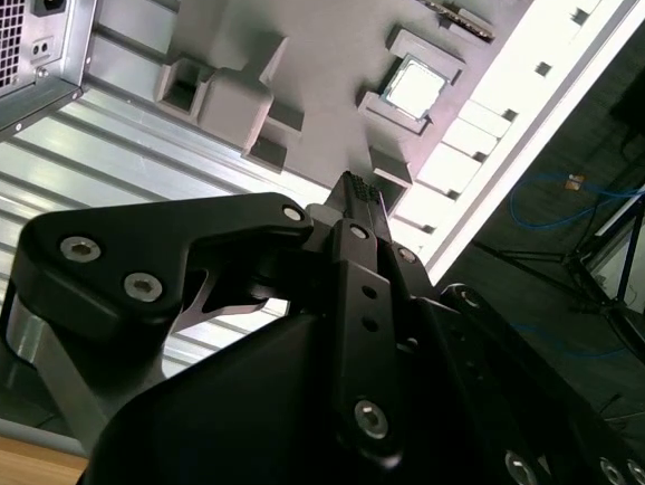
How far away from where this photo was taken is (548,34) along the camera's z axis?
1.033ft

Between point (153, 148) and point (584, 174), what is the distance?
1307 mm

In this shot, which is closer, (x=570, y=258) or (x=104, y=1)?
(x=104, y=1)

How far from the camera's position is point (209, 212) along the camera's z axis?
102 mm

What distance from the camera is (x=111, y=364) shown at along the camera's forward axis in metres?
0.073

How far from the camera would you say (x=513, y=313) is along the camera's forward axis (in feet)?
5.220

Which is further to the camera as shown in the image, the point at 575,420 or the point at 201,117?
the point at 201,117

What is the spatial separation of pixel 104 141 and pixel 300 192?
0.561 ft

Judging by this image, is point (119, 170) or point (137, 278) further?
point (119, 170)

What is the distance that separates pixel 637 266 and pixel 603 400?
2.796 feet

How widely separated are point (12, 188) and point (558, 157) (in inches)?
51.76

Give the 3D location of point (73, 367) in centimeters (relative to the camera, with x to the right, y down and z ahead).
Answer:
(-4.0, 2.0, 7.0)

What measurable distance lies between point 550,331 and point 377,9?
64.53 inches

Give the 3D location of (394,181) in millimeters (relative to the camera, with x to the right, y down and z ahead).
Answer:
(55, -46, 334)

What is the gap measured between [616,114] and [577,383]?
44.84 inches

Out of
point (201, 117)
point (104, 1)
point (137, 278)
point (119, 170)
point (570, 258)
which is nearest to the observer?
point (137, 278)

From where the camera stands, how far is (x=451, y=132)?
358mm

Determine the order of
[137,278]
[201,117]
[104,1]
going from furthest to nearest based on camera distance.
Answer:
[104,1], [201,117], [137,278]

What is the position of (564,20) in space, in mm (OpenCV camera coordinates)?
(173, -159, 309)

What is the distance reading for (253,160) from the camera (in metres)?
0.325

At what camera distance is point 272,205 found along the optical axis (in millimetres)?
118

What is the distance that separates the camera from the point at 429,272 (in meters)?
0.436

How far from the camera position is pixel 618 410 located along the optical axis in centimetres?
190.0
